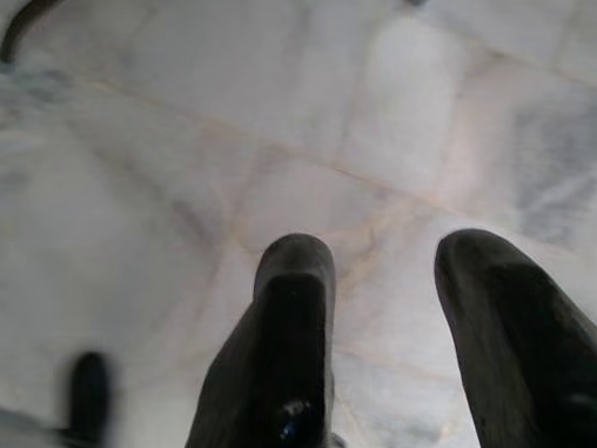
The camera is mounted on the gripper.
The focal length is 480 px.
<question>Can you tell how far the spot at pixel [389, 225] is from the camera?
A) 654 mm
B) 1268 mm
C) 174 mm
D) 337 mm</question>
<answer>A</answer>
<question>Could you estimate how far the spot at pixel [215, 146] is from the camera?
A) 685 mm
B) 400 mm
C) 1175 mm
D) 2014 mm</question>
<answer>A</answer>
<question>Along the viewing direction, how far away is the spot at pixel [293, 168]?
A) 468 mm
B) 328 mm
C) 956 mm
D) 669 mm</question>
<answer>D</answer>
<question>how far is the spot at pixel [406, 361] from the spot at pixel [160, 211] in real life
A) 844 mm
B) 1804 mm
C) 185 mm
D) 395 mm</question>
<answer>D</answer>
<question>Is the gap between the camera and the spot at pixel [413, 373] smaller than 400 mm?
A) Yes
B) No</question>
<answer>B</answer>
<question>In this picture, how far from the camera is the spot at pixel [384, 104]?
A) 180 mm
B) 681 mm
C) 281 mm
D) 437 mm</question>
<answer>B</answer>
<question>Can you tell how far the spot at pixel [406, 361] is from the camera?
A) 177 mm
B) 332 mm
C) 624 mm
D) 1173 mm</question>
<answer>C</answer>
